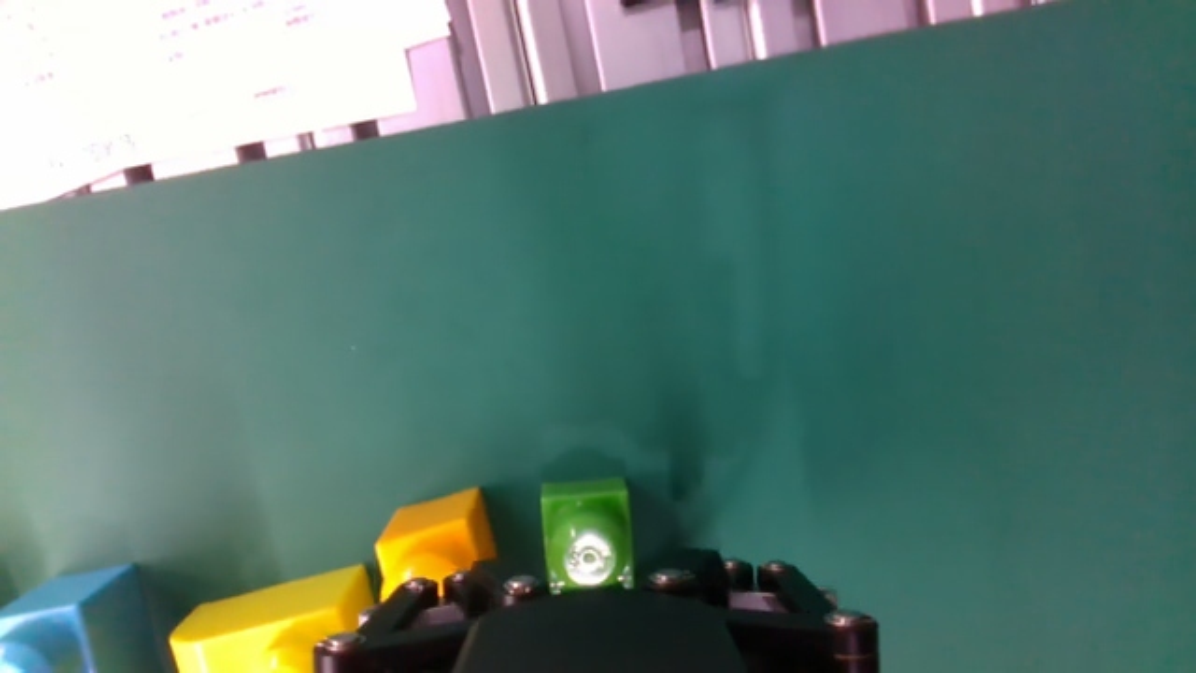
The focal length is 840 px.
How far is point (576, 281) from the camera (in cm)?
30.6
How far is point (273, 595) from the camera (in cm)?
30.6
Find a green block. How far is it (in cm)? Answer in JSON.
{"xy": [583, 505], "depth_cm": 29.5}
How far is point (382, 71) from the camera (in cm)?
29.5
